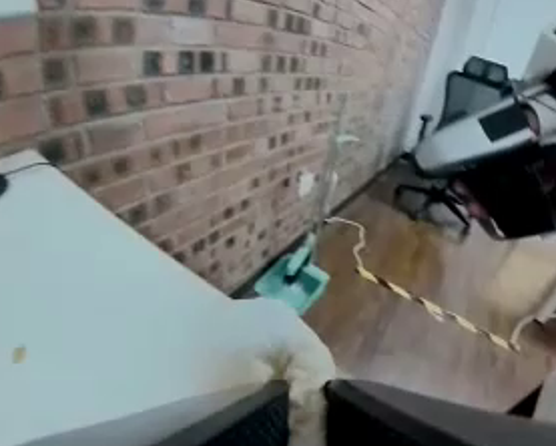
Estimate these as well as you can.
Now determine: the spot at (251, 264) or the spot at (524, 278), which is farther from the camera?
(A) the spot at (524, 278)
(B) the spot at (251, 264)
(A) the spot at (524, 278)
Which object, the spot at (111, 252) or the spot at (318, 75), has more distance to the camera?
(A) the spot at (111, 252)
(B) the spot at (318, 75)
(B) the spot at (318, 75)
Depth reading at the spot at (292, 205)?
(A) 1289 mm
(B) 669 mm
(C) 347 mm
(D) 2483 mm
(A) 1289 mm
